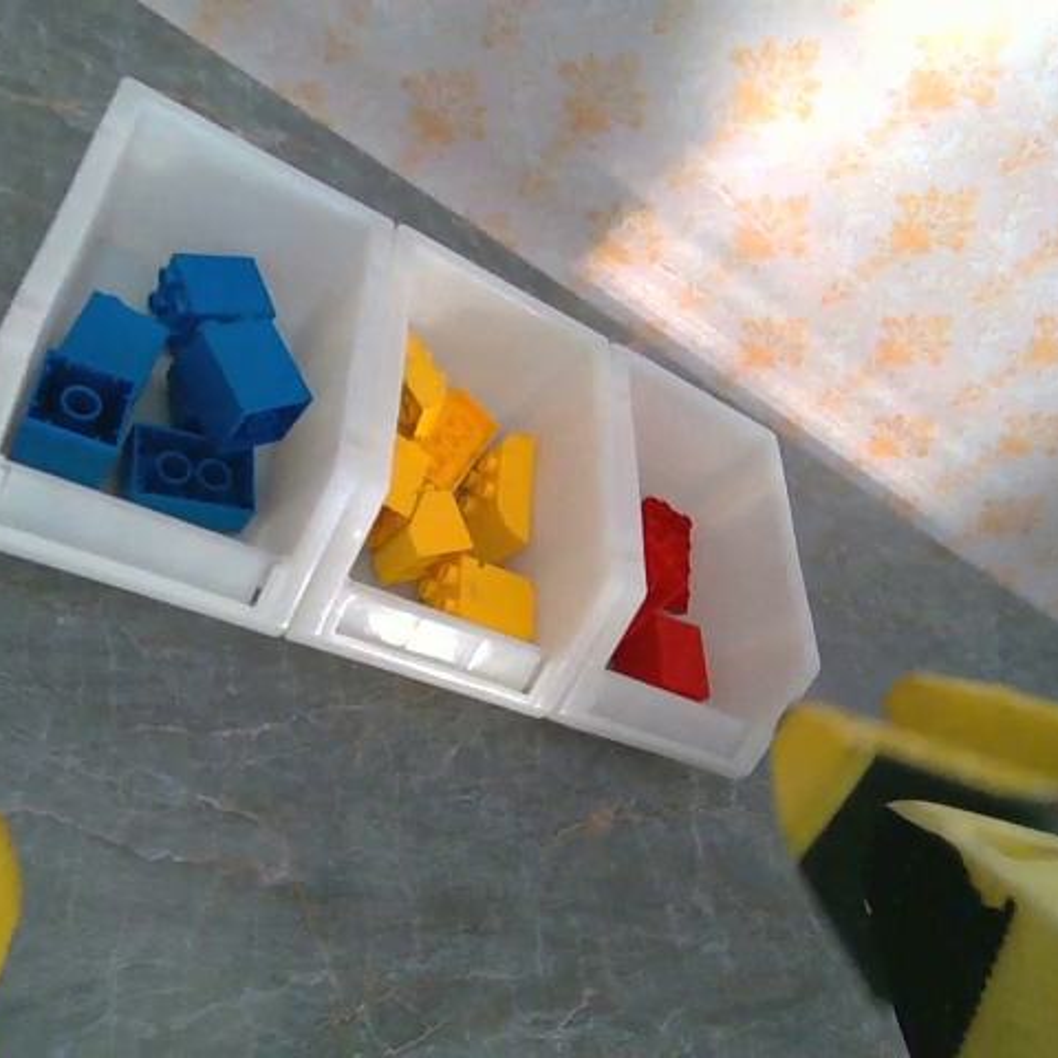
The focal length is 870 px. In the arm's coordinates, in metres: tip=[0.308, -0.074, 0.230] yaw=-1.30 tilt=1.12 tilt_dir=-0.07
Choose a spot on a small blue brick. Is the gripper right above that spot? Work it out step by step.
Small blue brick: at (241, 391)
Where the gripper would land: (18, 987)
Offset right in the image ≈ 0.021 m
Offset up in the image ≈ 0.191 m
Image right, in the arm's axes = (cos(yaw), sin(yaw)) = (cos(-1.30), sin(-1.30)) = (0.267, -0.964)
Image up, in the arm's axes = (-sin(yaw), cos(yaw)) = (0.964, 0.267)
Move = offset right × image right + offset up × image up = 0.021 × (0.267, -0.964) + 0.191 × (0.964, 0.267) = (0.190, 0.031) m
Target = tip + move = (0.308, -0.074) + (0.190, 0.031) = (0.498, -0.043) m
Length of the move = √(0.190² + 0.031²) = 0.193 m
Lined up (within 0.02 m)? 0.193 ≥ 0.02, so no
